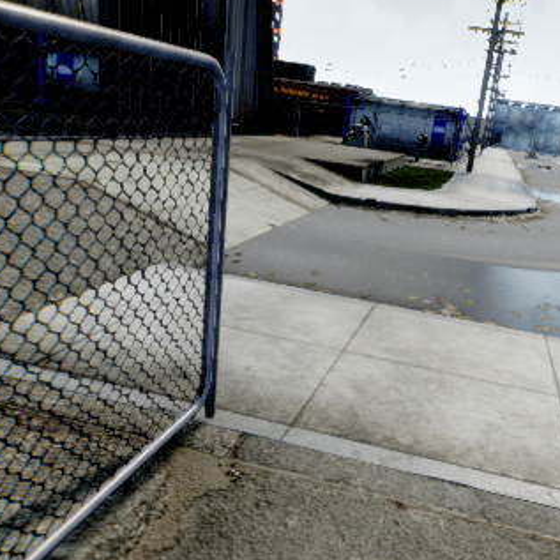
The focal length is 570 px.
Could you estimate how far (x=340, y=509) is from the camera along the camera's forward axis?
2.97m

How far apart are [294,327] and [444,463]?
7.43 ft

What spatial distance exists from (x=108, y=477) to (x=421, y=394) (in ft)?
7.36

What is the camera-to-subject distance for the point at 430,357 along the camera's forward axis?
4.90 m

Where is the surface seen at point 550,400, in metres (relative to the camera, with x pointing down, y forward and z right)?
(0.97, 4.25, 2.18)

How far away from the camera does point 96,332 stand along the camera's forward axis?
16.2ft

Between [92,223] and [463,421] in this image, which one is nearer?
[463,421]

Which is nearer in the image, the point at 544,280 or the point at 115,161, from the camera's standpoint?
the point at 544,280

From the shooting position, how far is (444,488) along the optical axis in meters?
3.16

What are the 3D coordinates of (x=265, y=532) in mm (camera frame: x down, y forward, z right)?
(1237, 2802, -48)

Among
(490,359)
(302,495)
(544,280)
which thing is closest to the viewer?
(302,495)

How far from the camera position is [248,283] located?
6.53 m

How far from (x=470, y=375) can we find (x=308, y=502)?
2.19 metres

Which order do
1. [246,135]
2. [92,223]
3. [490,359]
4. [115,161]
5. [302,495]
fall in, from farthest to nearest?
[246,135] > [115,161] > [92,223] > [490,359] > [302,495]

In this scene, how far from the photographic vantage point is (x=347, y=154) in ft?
65.6

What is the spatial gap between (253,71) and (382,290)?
59.6ft

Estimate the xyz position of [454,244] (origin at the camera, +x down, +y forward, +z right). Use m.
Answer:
(-0.68, 10.54, 3.43)

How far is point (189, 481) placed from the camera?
3163 mm

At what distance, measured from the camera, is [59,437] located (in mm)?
3517

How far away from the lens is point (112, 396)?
3.98 m

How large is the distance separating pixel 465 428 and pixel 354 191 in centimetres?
1142

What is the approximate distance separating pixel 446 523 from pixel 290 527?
0.82 metres

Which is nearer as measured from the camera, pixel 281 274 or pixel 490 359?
pixel 490 359
